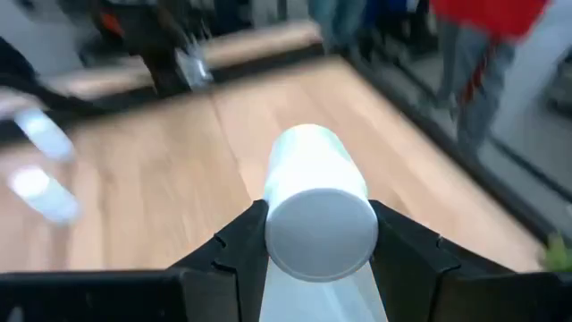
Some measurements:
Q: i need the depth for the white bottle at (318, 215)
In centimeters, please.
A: about 8.2 centimeters
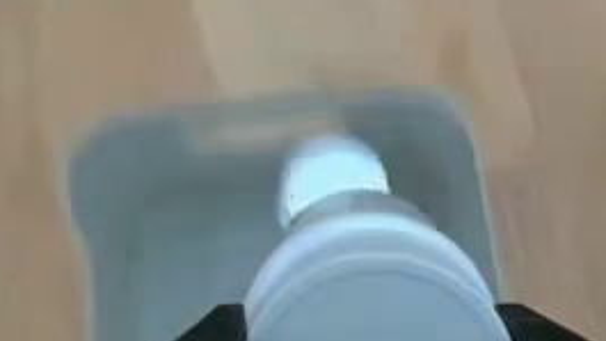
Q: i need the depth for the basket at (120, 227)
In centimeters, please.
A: about 31.0 centimeters
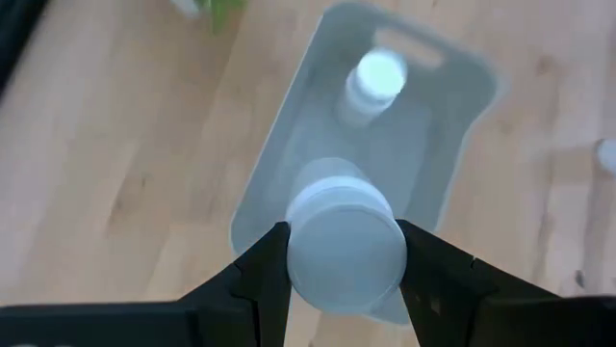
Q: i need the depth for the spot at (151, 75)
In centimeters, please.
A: about 26.9 centimeters
